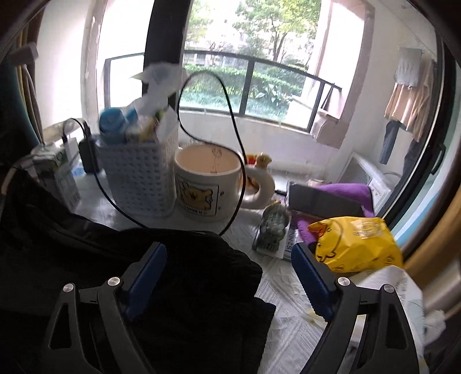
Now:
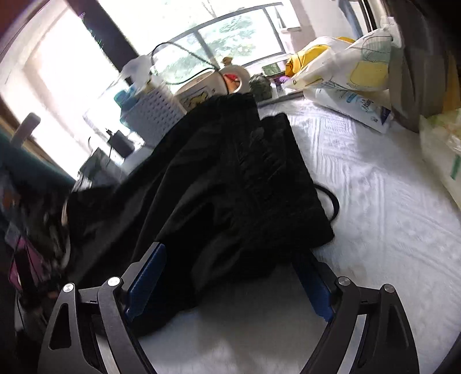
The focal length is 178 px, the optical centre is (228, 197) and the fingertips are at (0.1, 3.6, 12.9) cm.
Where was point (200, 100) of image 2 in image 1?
[199, 193]
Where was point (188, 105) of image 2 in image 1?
[182, 188]
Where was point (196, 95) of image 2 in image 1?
[198, 188]
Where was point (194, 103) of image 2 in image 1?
[190, 192]
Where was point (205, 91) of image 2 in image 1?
[212, 189]
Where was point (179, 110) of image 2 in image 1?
[167, 185]
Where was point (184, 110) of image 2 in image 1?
[174, 189]
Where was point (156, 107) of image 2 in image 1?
[143, 167]
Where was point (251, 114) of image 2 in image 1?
[237, 315]
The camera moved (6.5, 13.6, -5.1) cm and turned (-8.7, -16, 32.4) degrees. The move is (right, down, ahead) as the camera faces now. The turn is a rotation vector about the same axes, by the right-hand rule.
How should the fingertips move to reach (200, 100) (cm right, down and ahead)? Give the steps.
In image 1: (199, 193)
Lens distortion: too large to triangulate
Estimated depth ~ 27.1 cm
Right of the camera ~ -4.9 cm
Down from the camera ~ -16.8 cm
From the fingertips = (right, down, depth) - fingertips = (-4.9, -16.8, 27.1) - (0.1, 3.6, 12.9) = (-5.0, -20.4, 14.2) cm
Between the fingers? no
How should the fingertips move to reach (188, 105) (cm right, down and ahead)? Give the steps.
In image 1: (182, 188)
Lens distortion: too large to triangulate
Estimated depth ~ 28.1 cm
Right of the camera ~ -7.2 cm
Down from the camera ~ -16.4 cm
From the fingertips = (right, down, depth) - fingertips = (-7.2, -16.4, 28.1) - (0.1, 3.6, 12.9) = (-7.3, -20.0, 15.2) cm
Between the fingers? no
